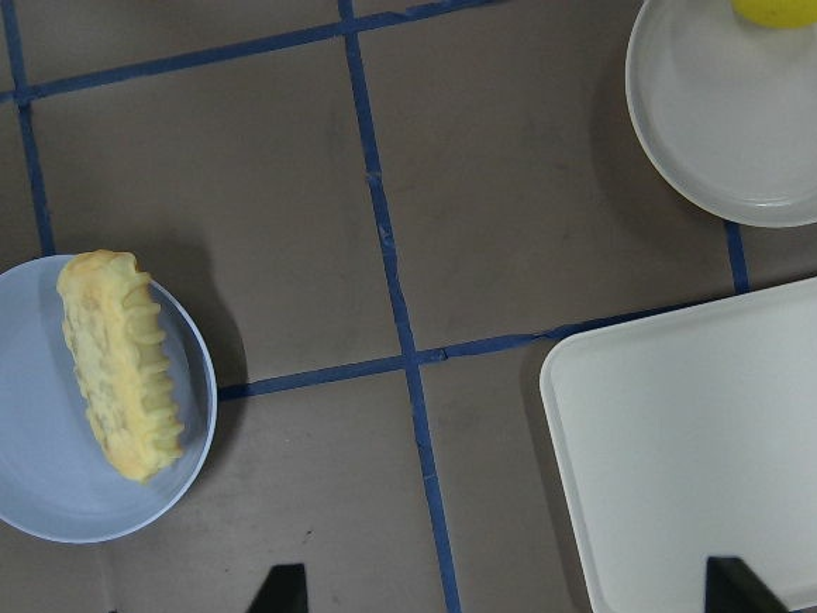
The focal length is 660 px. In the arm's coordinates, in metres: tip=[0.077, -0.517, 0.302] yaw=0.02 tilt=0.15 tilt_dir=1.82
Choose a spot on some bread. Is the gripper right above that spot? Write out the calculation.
Bread: pixel (124, 364)
Where the gripper would land: (488, 434)
Offset right in the image ≈ -0.228 m
Offset up in the image ≈ 0.056 m
Image right, in the arm's axes = (cos(yaw), sin(yaw)) = (cos(0.02), sin(0.02)) = (1.000, 0.020)
Image up, in the arm's axes = (-sin(yaw), cos(yaw)) = (-0.020, 1.000)
Move = offset right × image right + offset up × image up = -0.228 × (1.000, 0.020) + 0.056 × (-0.020, 1.000) = (-0.229, 0.051) m
Target = tip + move = (0.077, -0.517) + (-0.229, 0.051) = (-0.152, -0.466) m
Length of the move = √((-0.229)² + 0.051²) = 0.235 m
Lined up (within 0.02 m)? 0.235 ≥ 0.02, so no
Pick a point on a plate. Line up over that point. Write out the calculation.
Plate: pixel (55, 481)
Where the gripper would land: (488, 434)
Offset right in the image ≈ -0.316 m
Offset up in the image ≈ -0.027 m
Image right, in the arm's axes = (cos(yaw), sin(yaw)) = (cos(0.02), sin(0.02)) = (1.000, 0.020)
Image up, in the arm's axes = (-sin(yaw), cos(yaw)) = (-0.020, 1.000)
Move = offset right × image right + offset up × image up = -0.316 × (1.000, 0.020) + (-0.027) × (-0.020, 1.000) = (-0.315, -0.033) m
Target = tip + move = (0.077, -0.517) + (-0.315, -0.033) = (-0.238, -0.550) m
Length of the move = √((-0.315)² + (-0.033)²) = 0.317 m
Lined up already (within 0.02 m)? 0.317 ≥ 0.02, so no
